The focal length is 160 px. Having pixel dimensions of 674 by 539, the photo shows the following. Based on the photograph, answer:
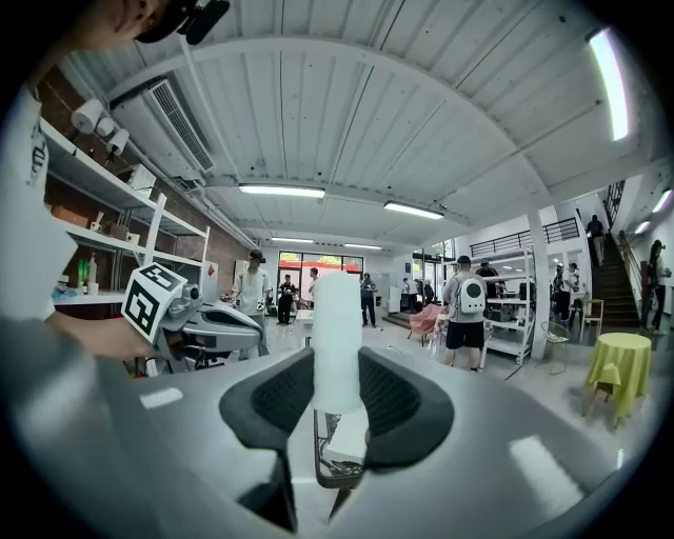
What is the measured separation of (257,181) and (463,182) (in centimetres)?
325.4

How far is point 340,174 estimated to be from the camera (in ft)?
7.067

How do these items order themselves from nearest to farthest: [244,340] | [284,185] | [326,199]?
[244,340]
[284,185]
[326,199]

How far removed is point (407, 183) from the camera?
2.221 meters

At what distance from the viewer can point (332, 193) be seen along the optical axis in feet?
7.732

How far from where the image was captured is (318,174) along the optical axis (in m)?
2.161

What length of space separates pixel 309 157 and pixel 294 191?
0.493 m

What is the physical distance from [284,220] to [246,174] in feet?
5.926

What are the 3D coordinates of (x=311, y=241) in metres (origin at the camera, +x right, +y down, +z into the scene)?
(-0.731, -0.797, 4.444)

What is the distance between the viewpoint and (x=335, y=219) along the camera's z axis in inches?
146.70

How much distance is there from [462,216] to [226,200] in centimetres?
512.9

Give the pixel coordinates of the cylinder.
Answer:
(337, 337)

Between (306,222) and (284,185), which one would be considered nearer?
(284,185)

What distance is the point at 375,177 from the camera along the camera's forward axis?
2.162 metres

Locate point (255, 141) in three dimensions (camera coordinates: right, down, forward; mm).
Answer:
(-976, -1537, 1471)

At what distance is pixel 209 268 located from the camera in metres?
2.084

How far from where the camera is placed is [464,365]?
1.782 meters

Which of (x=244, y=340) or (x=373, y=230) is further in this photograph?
(x=373, y=230)
